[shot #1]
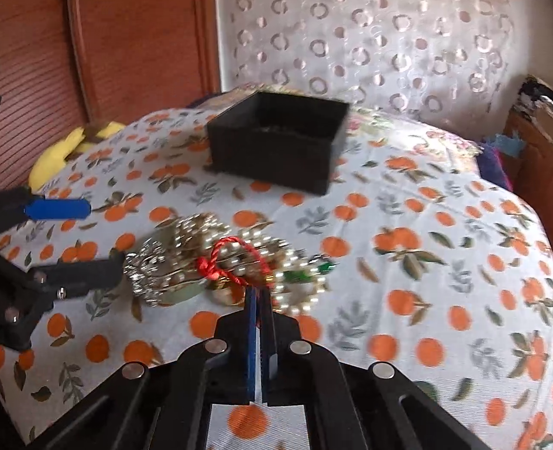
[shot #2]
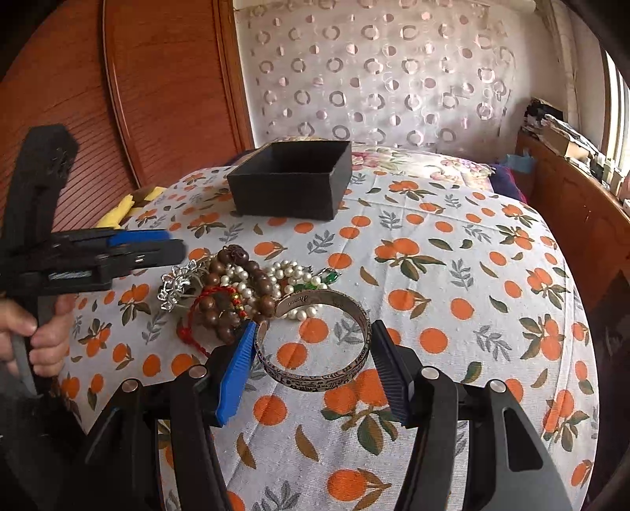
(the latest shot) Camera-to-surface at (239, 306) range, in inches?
6.5 inches

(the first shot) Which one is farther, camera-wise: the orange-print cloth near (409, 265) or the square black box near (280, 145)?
The square black box

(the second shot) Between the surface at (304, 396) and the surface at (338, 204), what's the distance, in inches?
8.3 inches

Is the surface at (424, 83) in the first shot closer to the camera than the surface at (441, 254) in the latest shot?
No

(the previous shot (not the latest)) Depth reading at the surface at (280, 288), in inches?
6.7 inches

